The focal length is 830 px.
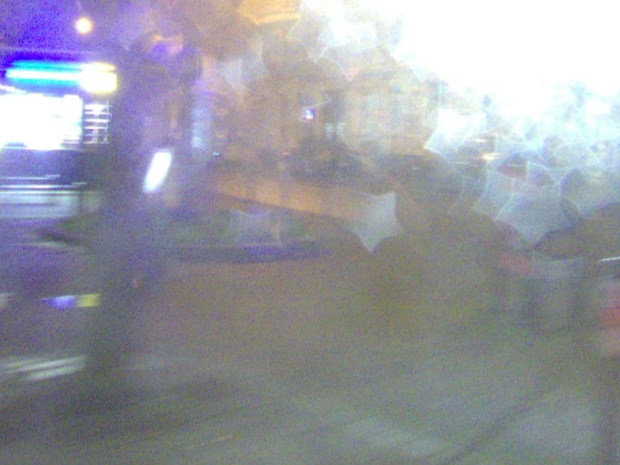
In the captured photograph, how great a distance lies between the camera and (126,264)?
8.39 metres

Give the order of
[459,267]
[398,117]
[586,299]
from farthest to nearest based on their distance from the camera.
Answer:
[398,117], [459,267], [586,299]

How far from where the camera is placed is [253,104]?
4972 cm

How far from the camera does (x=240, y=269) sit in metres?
8.80

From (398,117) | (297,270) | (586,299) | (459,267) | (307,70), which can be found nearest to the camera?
(586,299)

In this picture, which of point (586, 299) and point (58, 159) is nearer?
point (586, 299)

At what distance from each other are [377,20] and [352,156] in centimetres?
762

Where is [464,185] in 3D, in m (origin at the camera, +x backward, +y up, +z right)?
(-28.82, 1.56, 4.93)

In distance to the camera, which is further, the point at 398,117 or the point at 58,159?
the point at 398,117

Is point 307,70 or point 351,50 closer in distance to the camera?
point 351,50

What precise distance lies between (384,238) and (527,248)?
15.3 ft

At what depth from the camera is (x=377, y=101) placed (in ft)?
125

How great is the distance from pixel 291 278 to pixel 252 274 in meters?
0.40

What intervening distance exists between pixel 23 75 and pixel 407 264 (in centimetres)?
1154

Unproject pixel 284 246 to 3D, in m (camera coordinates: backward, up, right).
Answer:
(-9.98, -0.15, -0.31)

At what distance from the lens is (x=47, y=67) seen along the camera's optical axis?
55.4ft

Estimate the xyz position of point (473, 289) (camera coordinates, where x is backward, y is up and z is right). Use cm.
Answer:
(-856, -50, 153)

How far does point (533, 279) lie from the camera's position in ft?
24.1

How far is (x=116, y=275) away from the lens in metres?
7.97

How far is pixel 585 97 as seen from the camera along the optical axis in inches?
1111

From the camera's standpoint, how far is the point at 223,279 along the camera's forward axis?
8101mm

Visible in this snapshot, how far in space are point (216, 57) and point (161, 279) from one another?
48.0 meters

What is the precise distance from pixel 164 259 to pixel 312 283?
168 cm
